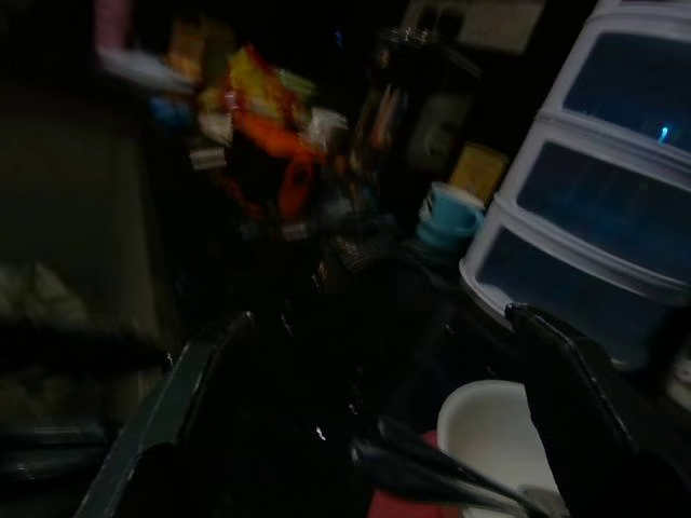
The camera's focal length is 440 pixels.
the spot at pixel column 370, row 243 z-depth	54.0 centimetres.
viewer distance to the spot at pixel column 358, row 228	57.9 centimetres.
the spot at pixel column 615, row 55-the spot at pixel column 380, row 76 closer to camera	The spot at pixel column 615, row 55.
camera depth of the spot at pixel column 415, row 297	46.5 centimetres.
estimated 3D distance, the spot at pixel column 380, row 76 to the spot at pixel column 591, row 77	28.7 centimetres.
d(the spot at pixel column 415, row 297, the spot at pixel column 358, row 228)	15.0 centimetres.
